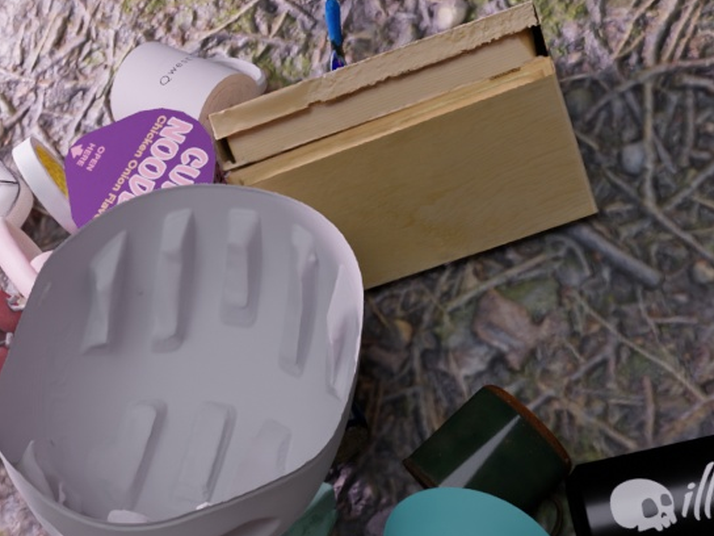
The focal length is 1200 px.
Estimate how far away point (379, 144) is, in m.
0.831
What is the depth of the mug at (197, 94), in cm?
102.7
